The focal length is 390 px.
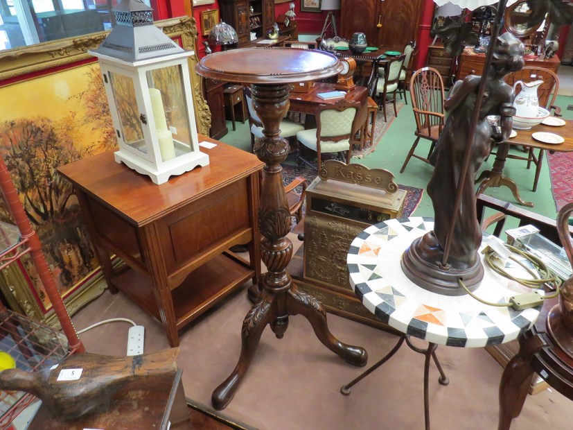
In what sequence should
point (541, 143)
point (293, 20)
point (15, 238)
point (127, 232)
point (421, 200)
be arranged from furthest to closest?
1. point (293, 20)
2. point (421, 200)
3. point (541, 143)
4. point (127, 232)
5. point (15, 238)

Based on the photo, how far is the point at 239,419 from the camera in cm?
158

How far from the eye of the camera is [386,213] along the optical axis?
1.69 m

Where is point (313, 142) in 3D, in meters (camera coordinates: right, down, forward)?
(0.25, -0.66, 3.53)

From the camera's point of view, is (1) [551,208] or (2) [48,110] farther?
(1) [551,208]

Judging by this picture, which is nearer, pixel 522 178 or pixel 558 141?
pixel 558 141

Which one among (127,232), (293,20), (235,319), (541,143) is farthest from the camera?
(293,20)

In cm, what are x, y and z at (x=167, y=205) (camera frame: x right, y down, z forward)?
(-46, -4, 149)

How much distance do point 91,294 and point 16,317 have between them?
2.31 ft

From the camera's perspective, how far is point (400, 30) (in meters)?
6.34

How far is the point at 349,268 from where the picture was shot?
1.24 metres

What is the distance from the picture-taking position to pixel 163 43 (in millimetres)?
1462

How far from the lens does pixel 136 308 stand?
2.12 m

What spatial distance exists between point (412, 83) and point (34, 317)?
3.30 m

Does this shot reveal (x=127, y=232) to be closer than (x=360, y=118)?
Yes

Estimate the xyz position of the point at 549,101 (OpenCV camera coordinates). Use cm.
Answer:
(268, -116, 396)

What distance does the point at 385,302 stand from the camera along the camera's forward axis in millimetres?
1095

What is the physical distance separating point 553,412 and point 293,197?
1.91 meters

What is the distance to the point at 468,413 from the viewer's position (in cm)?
160

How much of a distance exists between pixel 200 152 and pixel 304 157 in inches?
92.2

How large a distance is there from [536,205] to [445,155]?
2719mm

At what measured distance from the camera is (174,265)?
65.5 inches

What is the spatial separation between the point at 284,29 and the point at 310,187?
16.5ft
